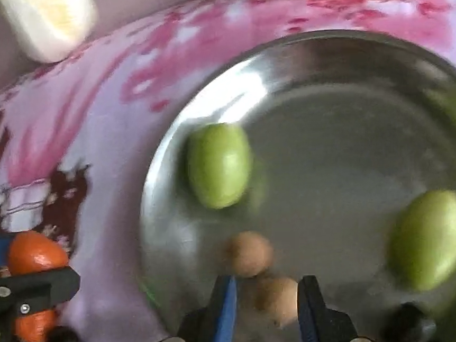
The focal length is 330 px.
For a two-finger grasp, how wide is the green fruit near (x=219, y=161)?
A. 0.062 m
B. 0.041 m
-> B.
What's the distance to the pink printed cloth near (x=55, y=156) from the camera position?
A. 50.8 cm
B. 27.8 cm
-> B.
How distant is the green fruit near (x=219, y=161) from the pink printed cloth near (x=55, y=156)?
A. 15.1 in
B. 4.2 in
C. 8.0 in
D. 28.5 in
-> C.
